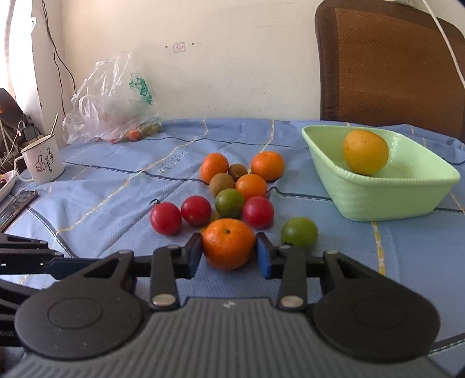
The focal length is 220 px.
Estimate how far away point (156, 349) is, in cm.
3.7
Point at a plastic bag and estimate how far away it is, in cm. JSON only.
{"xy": [110, 108], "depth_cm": 44.9}
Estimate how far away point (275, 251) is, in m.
0.10
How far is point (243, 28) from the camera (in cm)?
36.8
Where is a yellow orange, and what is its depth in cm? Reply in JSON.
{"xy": [365, 152], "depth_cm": 21.4}
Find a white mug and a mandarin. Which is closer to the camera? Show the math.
White mug: pixel (42, 164), depth ~ 31.8 cm
Mandarin: pixel (228, 243), depth ~ 12.7 cm
Depths: 12.7 < 31.8
Closer to the camera: mandarin
